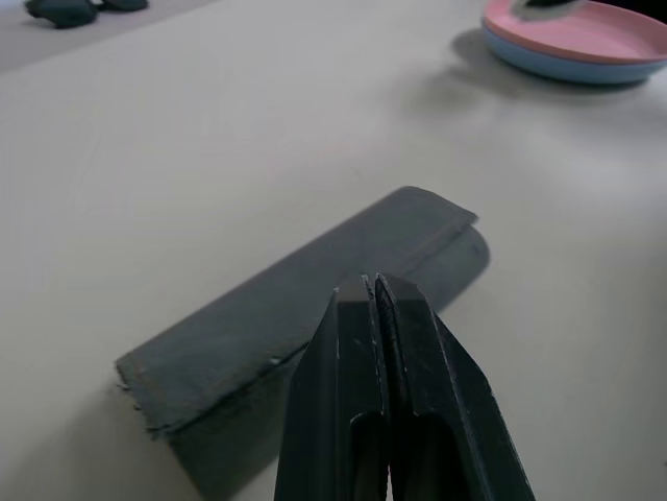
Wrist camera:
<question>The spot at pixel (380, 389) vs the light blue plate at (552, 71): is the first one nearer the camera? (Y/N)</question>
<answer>Y</answer>
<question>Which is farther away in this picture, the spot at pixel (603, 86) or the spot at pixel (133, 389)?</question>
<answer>spot at pixel (603, 86)</answer>
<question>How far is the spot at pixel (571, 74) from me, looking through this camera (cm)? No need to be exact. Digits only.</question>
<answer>37</answer>
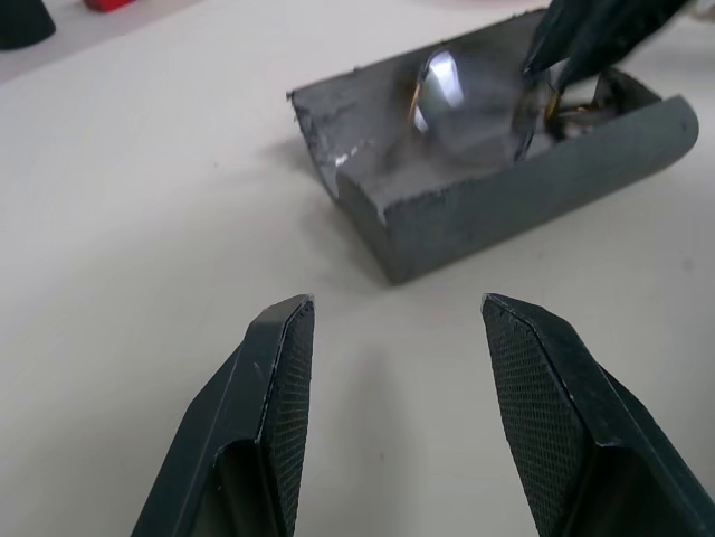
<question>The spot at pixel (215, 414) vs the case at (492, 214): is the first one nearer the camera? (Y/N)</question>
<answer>Y</answer>
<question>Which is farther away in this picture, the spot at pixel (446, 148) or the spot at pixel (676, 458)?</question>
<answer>spot at pixel (446, 148)</answer>
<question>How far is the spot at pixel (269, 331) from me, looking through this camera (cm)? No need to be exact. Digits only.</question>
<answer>8</answer>
